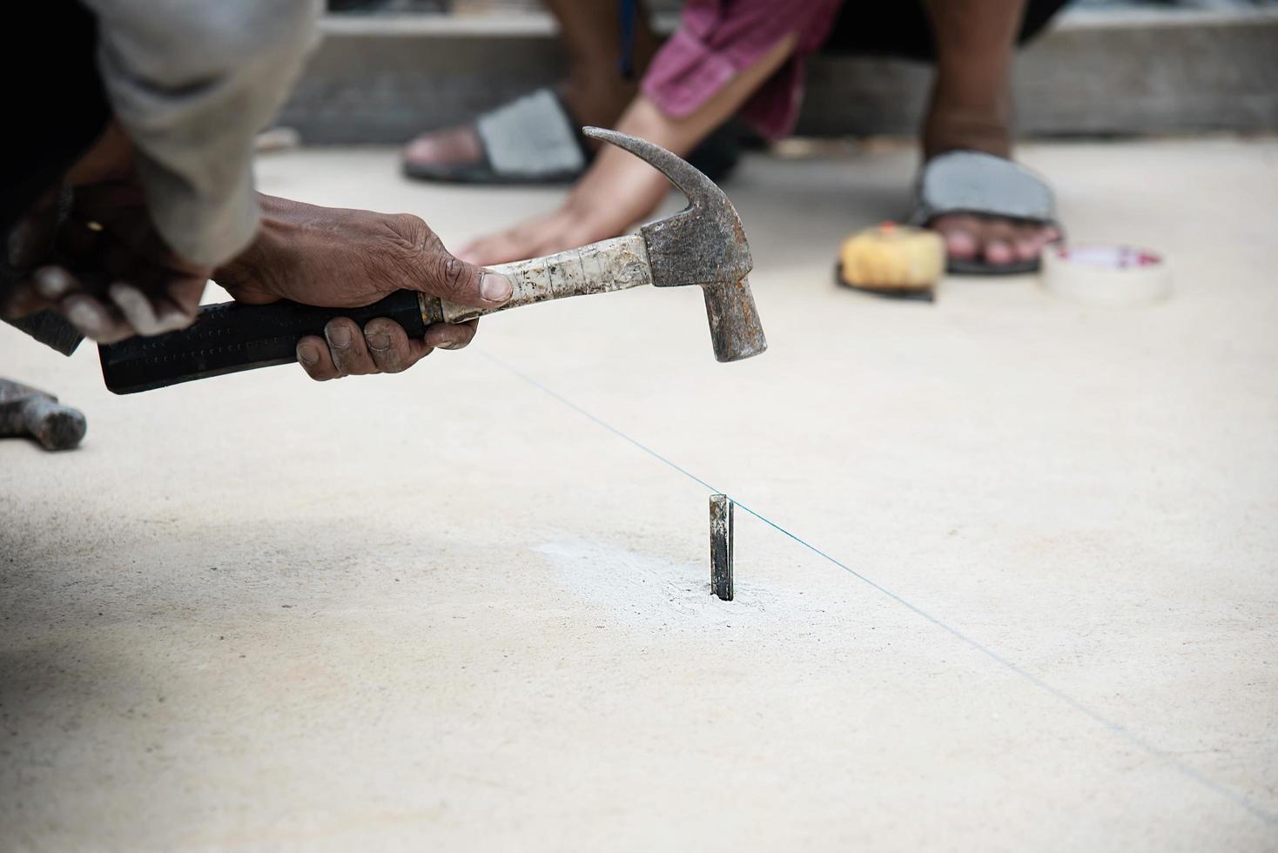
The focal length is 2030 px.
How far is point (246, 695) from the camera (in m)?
0.97
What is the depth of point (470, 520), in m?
1.11
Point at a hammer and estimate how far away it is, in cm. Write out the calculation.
Pixel: (534, 281)
Endpoints: (105, 363), (744, 240)
Apparent size = √((744 - 105)² + (363 - 240)²) = 651 px
Actual size ≈ 33.2 cm
Distance from the camera = focal length × actual size / apparent size = 2030 × 33.2 / 651 = 103.5 cm
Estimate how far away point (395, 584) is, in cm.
105.4
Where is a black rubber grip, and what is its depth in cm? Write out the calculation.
Pixel: (237, 341)
Endpoints: (104, 369), (418, 303)
Apparent size = √((418 - 104)² + (369 - 303)²) = 321 px
Actual size ≈ 16.2 cm
Distance from the camera = focal length × actual size / apparent size = 2030 × 16.2 / 321 = 102.4 cm
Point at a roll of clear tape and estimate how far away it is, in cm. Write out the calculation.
Pixel: (1107, 273)
Endpoints: (1043, 268), (1171, 280)
Apparent size = √((1171 - 1043)² + (280 - 268)²) = 129 px
Actual size ≈ 9.4 cm
Distance from the camera = focal length × actual size / apparent size = 2030 × 9.4 / 129 = 147.9 cm
